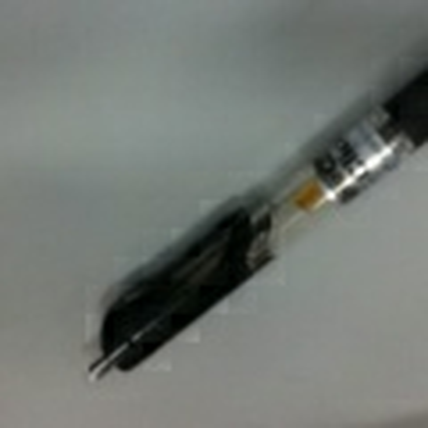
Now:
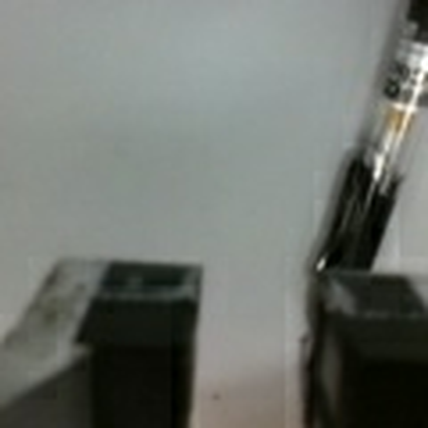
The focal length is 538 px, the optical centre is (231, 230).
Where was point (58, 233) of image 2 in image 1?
out of view
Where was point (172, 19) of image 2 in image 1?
[57, 51]
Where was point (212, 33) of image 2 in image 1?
[104, 74]
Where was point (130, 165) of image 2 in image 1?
out of view
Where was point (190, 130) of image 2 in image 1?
[73, 183]
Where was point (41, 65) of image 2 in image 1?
out of view
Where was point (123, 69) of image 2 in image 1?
out of view
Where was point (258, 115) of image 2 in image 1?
[156, 175]
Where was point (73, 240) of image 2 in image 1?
out of view
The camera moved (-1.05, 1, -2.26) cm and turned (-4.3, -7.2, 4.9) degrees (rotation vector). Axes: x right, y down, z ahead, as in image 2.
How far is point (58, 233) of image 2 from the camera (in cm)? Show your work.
Match in image 1: out of view, so can't triangulate
Estimated depth ~ 17.3 cm
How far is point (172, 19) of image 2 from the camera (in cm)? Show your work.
Match in image 1: (57, 51)
Lens distortion: small
With the camera's turn undone = (57, 51) rotated by (4.3, 7.2, -4.9) degrees = (109, 25)
Disparity in x = 109 - 172 = -63 px
Pixels from centre = 109 - 231 = -122 px
Depth = (focal length * move right - pixels from centre * move ahead) / disparity = (538 * (-1.05) - (-122) * (-2.26)) / (-63) = (-564.9 - 275.72) / (-63) = -840.62 / (-63) = 13.3 cm
